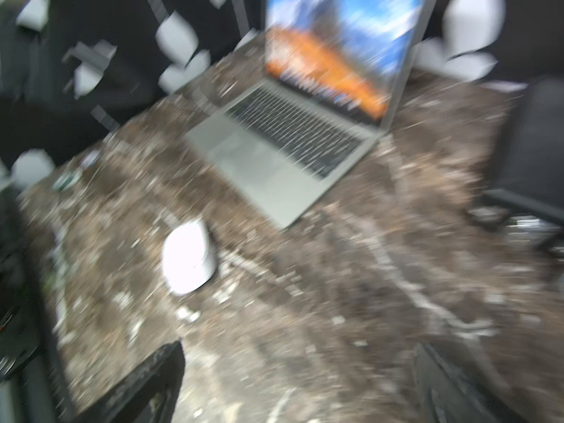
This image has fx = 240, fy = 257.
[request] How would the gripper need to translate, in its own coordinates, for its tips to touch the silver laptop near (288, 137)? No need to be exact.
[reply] 16 mm left, 21 mm up, 362 mm forward
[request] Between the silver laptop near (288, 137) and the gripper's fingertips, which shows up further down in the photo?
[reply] the gripper's fingertips
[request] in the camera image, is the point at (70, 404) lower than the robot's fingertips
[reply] yes
